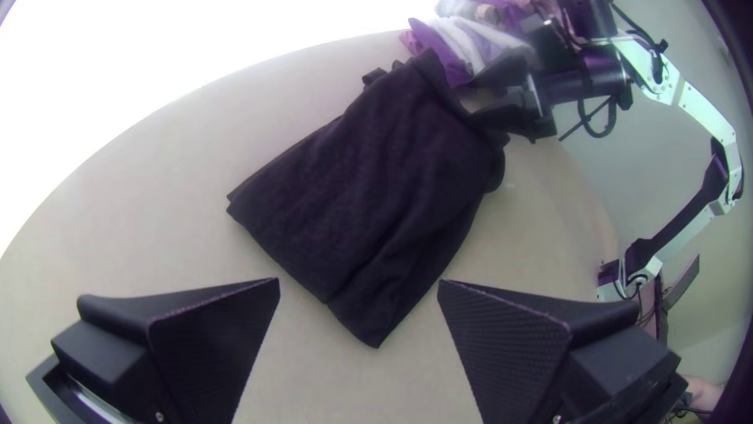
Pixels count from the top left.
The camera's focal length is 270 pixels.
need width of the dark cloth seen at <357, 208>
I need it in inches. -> 6.8 in.
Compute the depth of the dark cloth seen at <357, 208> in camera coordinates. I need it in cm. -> 20.9 cm.
